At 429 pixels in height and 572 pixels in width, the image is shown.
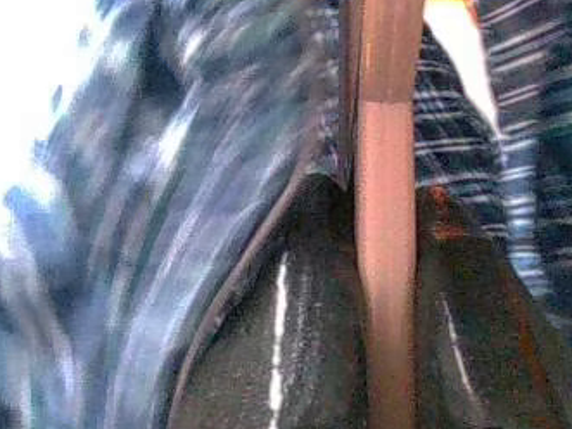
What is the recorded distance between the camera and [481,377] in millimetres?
61

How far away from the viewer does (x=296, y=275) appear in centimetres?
7.0

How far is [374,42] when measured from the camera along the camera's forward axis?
0.075m

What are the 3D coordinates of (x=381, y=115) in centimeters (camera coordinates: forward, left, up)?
(7.7, -1.1, 1.1)

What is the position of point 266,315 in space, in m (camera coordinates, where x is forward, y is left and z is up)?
(0.066, 0.002, -0.009)

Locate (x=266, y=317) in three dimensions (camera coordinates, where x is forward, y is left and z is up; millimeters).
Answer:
(66, 2, -10)

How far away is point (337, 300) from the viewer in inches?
2.71

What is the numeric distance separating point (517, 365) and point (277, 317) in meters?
0.022

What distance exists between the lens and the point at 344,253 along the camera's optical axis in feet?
0.239

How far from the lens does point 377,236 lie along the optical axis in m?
0.072

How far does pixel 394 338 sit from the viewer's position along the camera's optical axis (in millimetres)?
72

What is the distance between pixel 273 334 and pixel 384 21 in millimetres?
35

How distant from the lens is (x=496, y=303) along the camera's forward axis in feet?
0.219

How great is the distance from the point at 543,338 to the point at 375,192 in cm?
2.2

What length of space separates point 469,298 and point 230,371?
0.024 m

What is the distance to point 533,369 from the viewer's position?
0.062 meters
